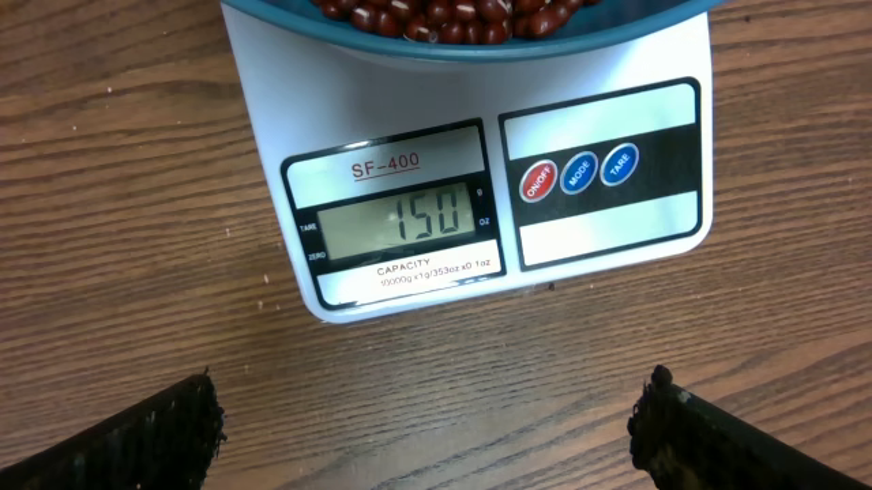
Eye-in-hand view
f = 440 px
What's the camera's distance to the scale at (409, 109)? A rough figure will do. -> ~14 centimetres
Along the gripper frame's vertical axis, how far is the scale from where the gripper points? A rough figure will do. -> up: 5 centimetres
The gripper tips — how far from the display? A rough figure will do. -> ~7 centimetres
